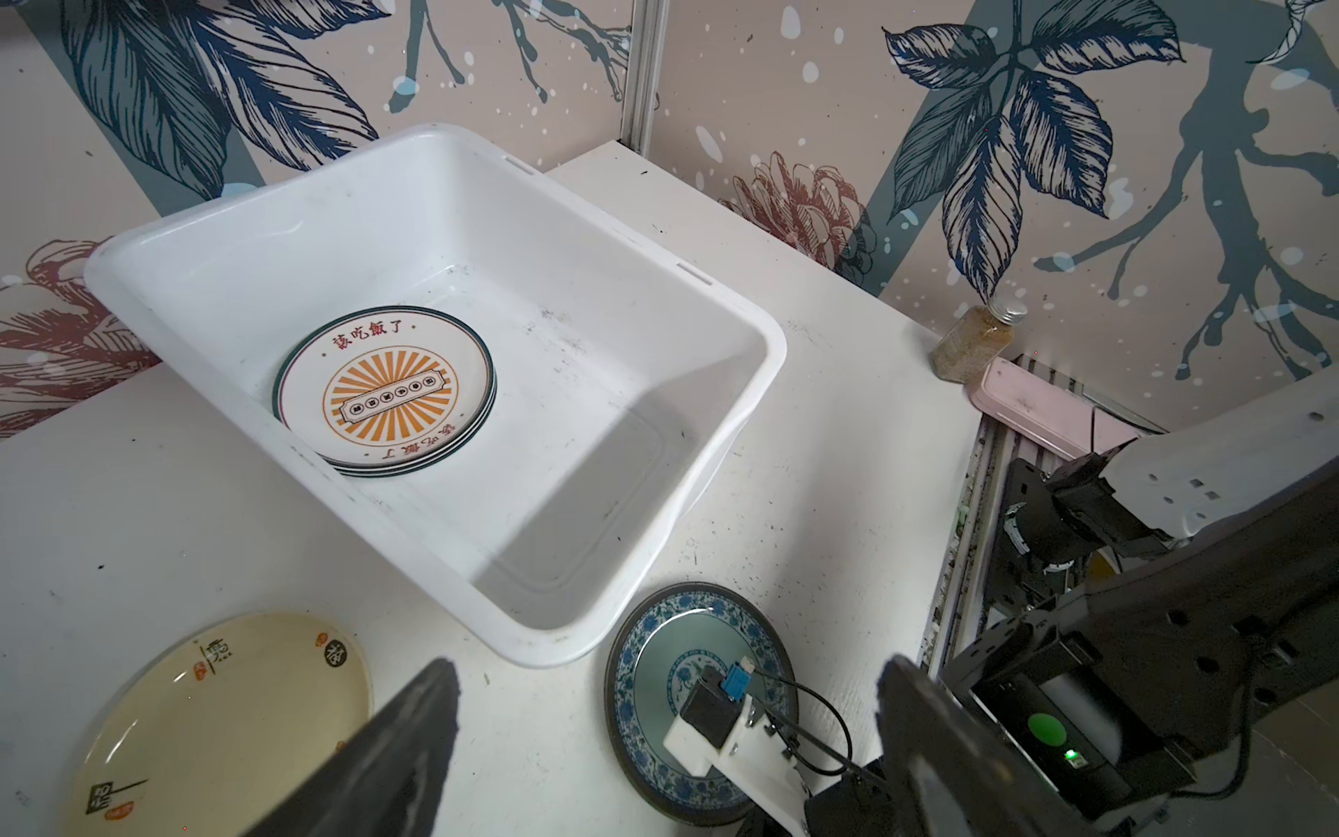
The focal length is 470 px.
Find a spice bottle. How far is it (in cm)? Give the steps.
Position in the image: (978, 335)
Edge pixels: (960, 320), (996, 355)
Size in the image = sqrt((996 - 960)^2 + (355 - 320)^2) = 50 px
Actual size ≈ 6.0 cm
Distance from the camera = focal length * actual size / size in the image = 470 * 6.0 / 50 = 56.4 cm
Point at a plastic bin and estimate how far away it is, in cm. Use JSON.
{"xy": [639, 358], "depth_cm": 51.0}
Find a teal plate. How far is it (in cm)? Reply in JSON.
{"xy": [694, 626], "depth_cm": 39.4}
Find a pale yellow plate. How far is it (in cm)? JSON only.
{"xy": [248, 704], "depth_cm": 31.3}
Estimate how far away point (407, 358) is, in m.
0.466
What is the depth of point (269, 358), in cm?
43.8
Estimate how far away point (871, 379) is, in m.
0.610
